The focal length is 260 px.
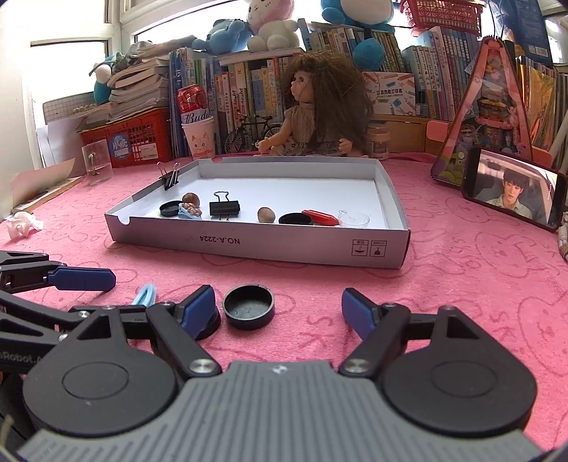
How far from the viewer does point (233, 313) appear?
0.160m

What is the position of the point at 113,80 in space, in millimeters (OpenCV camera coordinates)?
(-479, -418, 557)

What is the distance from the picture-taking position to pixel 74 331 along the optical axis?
0.061 m

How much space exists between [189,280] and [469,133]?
0.414m

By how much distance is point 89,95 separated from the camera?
2.224 feet

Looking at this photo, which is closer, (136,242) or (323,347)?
(323,347)

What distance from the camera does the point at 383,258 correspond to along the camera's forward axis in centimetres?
19.4

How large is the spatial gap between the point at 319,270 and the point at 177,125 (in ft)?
1.973

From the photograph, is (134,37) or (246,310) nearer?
(246,310)

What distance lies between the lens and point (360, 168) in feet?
1.255

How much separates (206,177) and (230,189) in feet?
0.302

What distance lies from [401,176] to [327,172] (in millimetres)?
131

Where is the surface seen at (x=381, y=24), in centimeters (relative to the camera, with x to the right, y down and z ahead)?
(25.3, -51.0, 48.7)

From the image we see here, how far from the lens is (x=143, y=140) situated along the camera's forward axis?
25.22 inches

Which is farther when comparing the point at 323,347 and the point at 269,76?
the point at 269,76

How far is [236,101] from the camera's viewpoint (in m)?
0.601

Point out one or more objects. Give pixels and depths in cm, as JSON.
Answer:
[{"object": "pink worktop", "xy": [462, 284], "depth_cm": 16.8}, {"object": "grey box", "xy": [263, 249], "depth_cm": 21.4}]

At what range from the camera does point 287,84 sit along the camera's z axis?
0.493 metres
